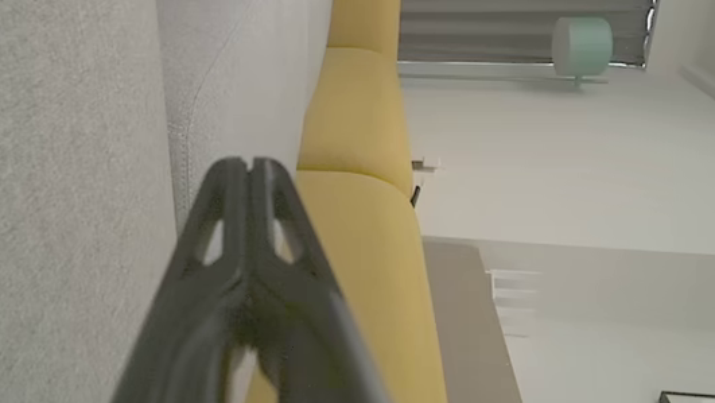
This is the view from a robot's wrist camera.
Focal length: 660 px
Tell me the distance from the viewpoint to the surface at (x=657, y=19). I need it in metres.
3.72 metres
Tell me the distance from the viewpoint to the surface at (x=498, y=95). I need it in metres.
3.37 metres
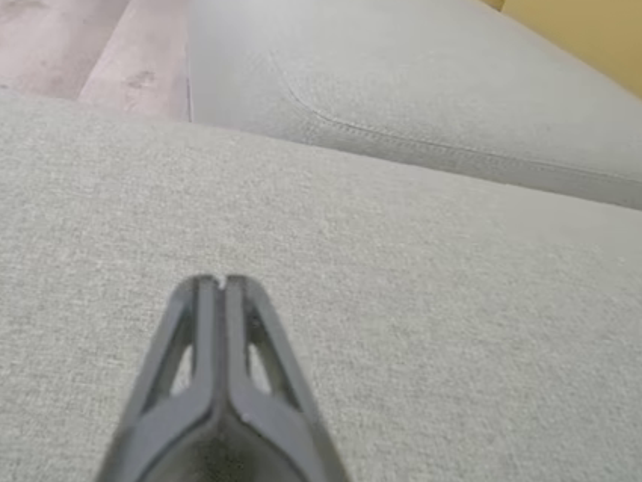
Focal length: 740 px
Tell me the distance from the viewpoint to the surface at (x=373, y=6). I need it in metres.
1.00 metres
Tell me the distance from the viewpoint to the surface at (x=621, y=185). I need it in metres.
0.75 metres
